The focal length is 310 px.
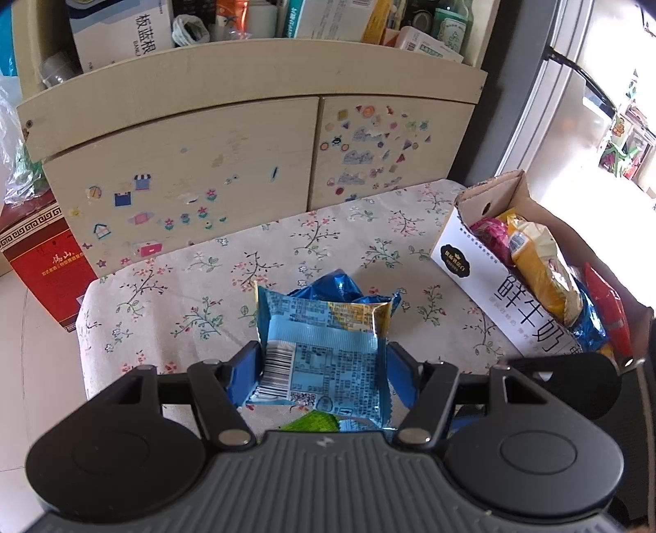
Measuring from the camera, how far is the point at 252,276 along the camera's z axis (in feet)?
0.970

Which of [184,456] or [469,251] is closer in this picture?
[184,456]

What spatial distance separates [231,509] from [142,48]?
0.280m

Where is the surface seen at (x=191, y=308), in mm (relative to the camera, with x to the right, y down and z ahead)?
(-122, 30, 262)

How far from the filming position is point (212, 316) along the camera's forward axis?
260 millimetres

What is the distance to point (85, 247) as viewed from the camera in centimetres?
23.6

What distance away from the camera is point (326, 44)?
21.5 centimetres

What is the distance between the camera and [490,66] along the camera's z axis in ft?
1.199

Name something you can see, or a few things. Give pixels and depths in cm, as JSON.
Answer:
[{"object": "desk", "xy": [172, 287], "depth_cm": 27.5}]

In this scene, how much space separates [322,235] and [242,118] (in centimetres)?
15.9

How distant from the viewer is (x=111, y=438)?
0.048 metres

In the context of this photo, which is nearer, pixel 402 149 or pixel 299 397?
pixel 299 397

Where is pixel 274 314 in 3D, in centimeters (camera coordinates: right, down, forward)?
(-2.4, 1.9, 14.4)

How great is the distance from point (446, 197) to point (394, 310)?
0.797 ft

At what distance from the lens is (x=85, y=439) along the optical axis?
0.045 metres

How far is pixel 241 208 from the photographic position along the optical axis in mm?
313

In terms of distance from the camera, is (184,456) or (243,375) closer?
(184,456)

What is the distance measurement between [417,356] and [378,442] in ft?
0.685
